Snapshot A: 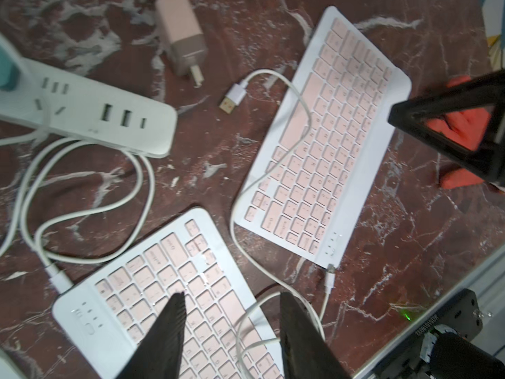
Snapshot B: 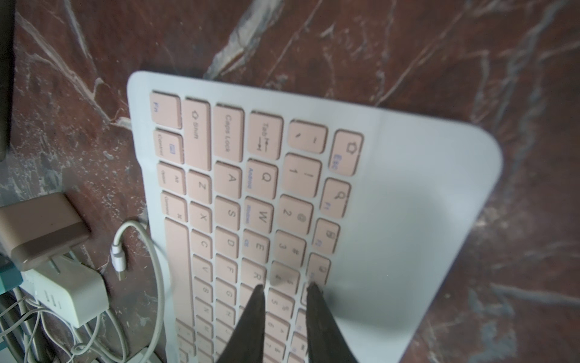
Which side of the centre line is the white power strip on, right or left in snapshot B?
Left.
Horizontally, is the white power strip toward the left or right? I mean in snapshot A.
Left.
